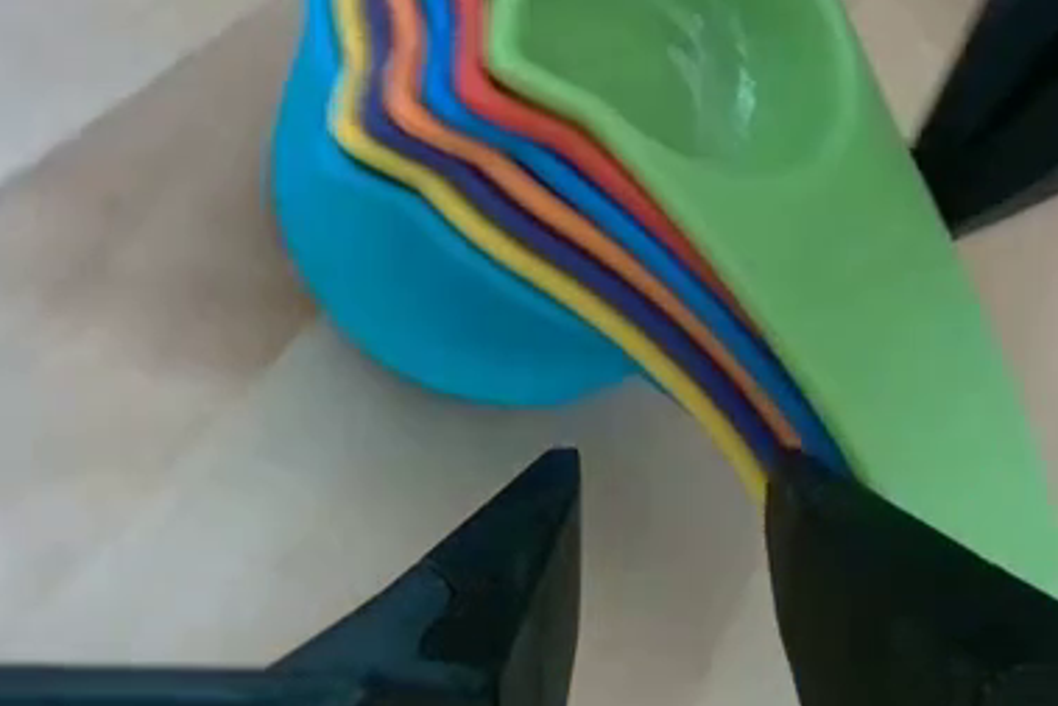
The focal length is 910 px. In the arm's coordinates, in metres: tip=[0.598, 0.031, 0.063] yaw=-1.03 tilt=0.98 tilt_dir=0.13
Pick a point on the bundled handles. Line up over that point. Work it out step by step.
Bundled handles: pixel (760, 417)
Going straight down, the gripper lands at: (490, 577)
Offset right in the image ≈ 0.011 m
Offset up in the image ≈ 0.009 m
Image right, in the arm's axes = (cos(yaw), sin(yaw)) = (cos(-1.03), sin(-1.03)) = (0.515, -0.857)
Image up, in the arm's axes = (-sin(yaw), cos(yaw)) = (0.857, 0.515)
Move = offset right * image right + offset up * image up = 0.011 * (0.515, -0.857) + 0.009 * (0.857, 0.515) = (0.013, -0.005) m
Goal = tip + move = (0.598, 0.031) + (0.013, -0.005) = (0.611, 0.026) m
Length of the move = sqrt(0.013^2 + (-0.005)^2) = 0.014 m
Already lined up (within 0.02 m)? 0.014 < 0.02, so yes
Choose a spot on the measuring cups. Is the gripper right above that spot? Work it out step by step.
Measuring cups: pixel (520, 233)
Going straight down, the gripper lands at: (490, 577)
Offset right in the image ≈ -0.025 m, ignoring height (the point only appears right of the landing spot because of the viewpoint)
Offset up in the image ≈ 0.023 m
Image right, in the arm's axes = (cos(yaw), sin(yaw)) = (cos(-1.03), sin(-1.03)) = (0.515, -0.857)
Image up, in the arm's axes = (-sin(yaw), cos(yaw)) = (0.857, 0.515)
Move = offset right * image right + offset up * image up = -0.025 * (0.515, -0.857) + 0.023 * (0.857, 0.515) = (0.007, 0.033) m
Goal = tip + move = (0.598, 0.031) + (0.007, 0.033) = (0.605, 0.064) m
Length of the move = sqrt(0.007^2 + 0.033^2) = 0.034 m
Lined up (within 0.02 m)? 0.034 >= 0.02, so no
